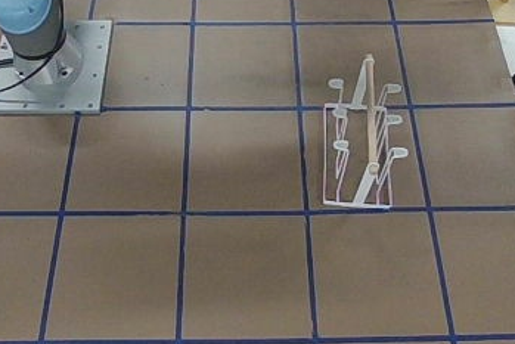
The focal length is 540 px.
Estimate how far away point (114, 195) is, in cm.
108.2
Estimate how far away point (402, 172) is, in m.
1.10
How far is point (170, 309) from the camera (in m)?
0.97
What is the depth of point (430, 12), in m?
1.31
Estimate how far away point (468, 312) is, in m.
0.96
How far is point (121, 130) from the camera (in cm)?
115.4
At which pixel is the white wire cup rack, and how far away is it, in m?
(356, 151), 1.119 m
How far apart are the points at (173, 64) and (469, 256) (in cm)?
73.2
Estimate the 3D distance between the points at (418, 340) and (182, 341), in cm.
40.9
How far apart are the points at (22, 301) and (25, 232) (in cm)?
13.2
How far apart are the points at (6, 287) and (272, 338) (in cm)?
49.0
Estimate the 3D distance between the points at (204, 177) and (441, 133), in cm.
50.7
